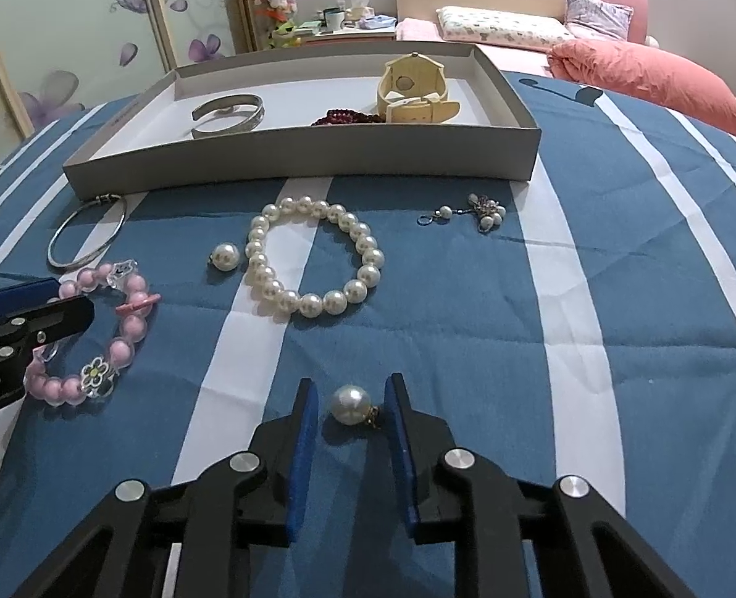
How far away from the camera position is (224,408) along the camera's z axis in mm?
128

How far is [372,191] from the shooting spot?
0.663 feet

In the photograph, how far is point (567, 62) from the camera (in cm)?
102.0

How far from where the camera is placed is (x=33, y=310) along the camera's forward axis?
0.118m

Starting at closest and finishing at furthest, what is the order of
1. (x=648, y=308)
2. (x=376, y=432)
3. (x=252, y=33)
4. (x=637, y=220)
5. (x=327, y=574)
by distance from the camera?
1. (x=327, y=574)
2. (x=376, y=432)
3. (x=648, y=308)
4. (x=637, y=220)
5. (x=252, y=33)

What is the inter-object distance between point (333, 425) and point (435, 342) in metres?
0.049

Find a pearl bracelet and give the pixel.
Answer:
(315,263)

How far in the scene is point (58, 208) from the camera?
0.757 feet

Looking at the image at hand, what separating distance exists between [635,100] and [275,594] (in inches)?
20.53

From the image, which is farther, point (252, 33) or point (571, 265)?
point (252, 33)

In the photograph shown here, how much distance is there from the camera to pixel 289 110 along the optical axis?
0.281 meters

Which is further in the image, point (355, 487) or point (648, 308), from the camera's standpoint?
point (648, 308)

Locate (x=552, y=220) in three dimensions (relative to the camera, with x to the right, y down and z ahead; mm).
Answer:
(98, -41, 182)

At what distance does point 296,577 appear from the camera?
0.300 ft

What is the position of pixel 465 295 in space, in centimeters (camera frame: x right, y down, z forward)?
(4.1, -0.1, 15.5)

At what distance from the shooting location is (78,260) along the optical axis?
0.183 metres

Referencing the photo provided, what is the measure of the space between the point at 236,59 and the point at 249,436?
0.374m

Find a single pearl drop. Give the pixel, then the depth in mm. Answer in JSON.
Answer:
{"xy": [351, 403], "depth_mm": 119}

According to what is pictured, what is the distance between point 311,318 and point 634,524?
0.485 ft
